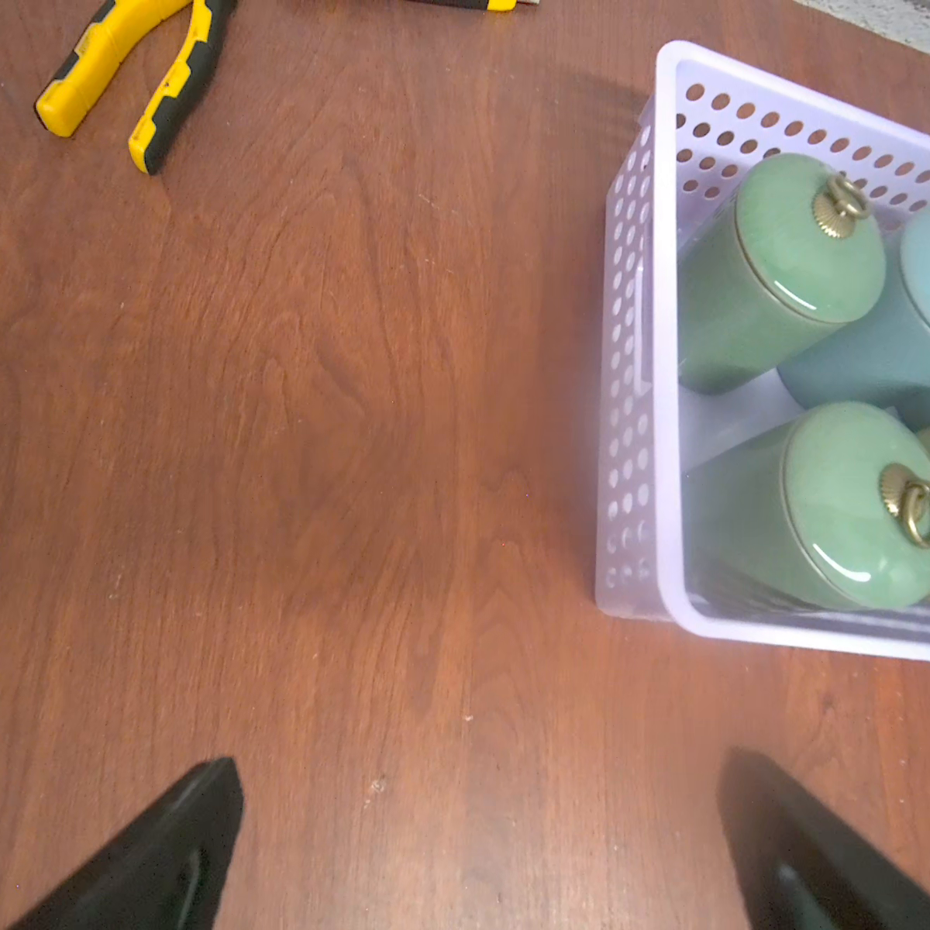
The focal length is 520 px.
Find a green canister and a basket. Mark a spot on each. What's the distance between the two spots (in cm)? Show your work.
Green canister: at (783, 263), depth ≈ 22.3 cm
Basket: at (725, 114), depth ≈ 27.2 cm
Difference in the image plane ≈ 9.2 cm
Depth difference = 27.2 - 22.3 = 4.9 cm
Distance = √(difference in the image plane² + depth difference²) = √(9.2² + 4.9²) = 10.4 cm
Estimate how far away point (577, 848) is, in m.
0.231
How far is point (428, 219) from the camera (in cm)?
28.5
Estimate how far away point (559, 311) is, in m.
0.292
